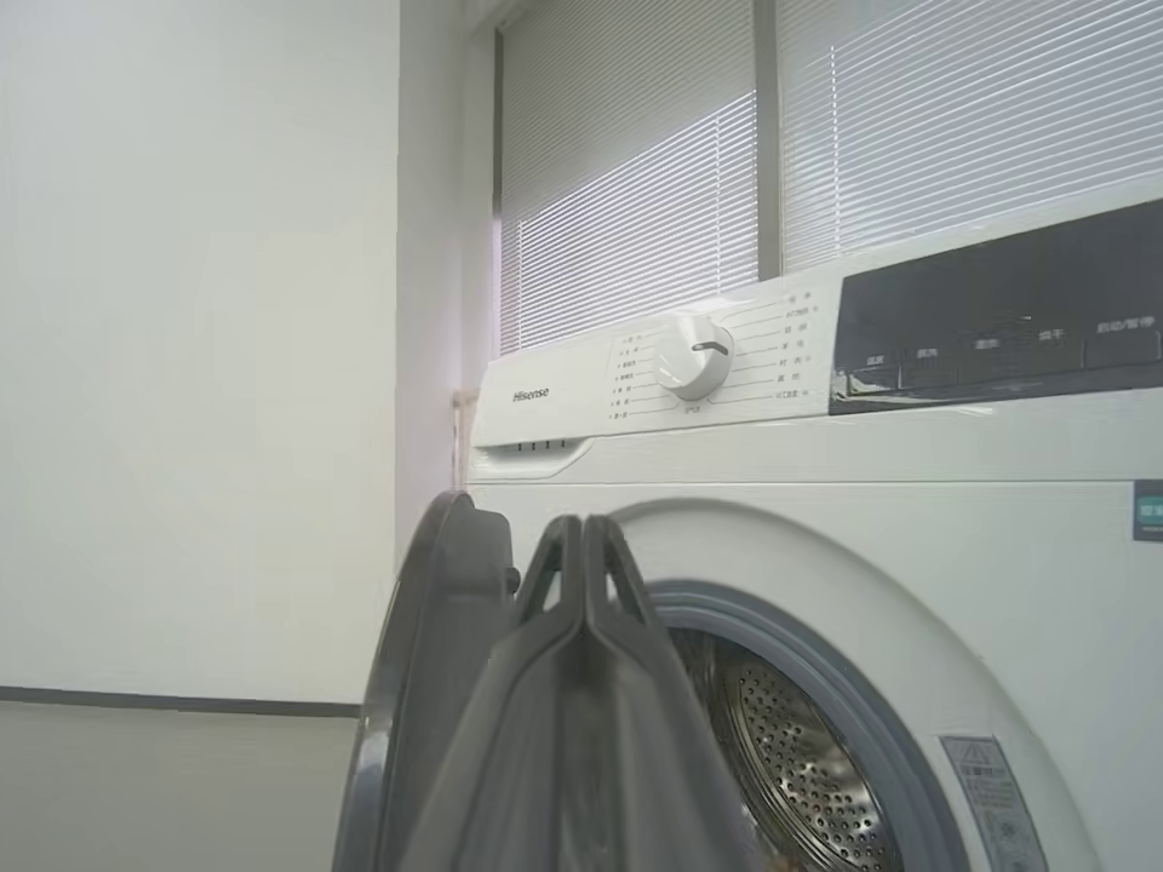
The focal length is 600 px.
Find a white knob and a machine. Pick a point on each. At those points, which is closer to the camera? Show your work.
White knob: pixel (692, 361), depth ≈ 44.9 cm
Machine: pixel (956, 458), depth ≈ 29.5 cm
Compare the depths: 29.5 < 44.9
Closer: machine
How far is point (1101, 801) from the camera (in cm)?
24.0
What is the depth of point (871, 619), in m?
0.325
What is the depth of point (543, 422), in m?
0.595
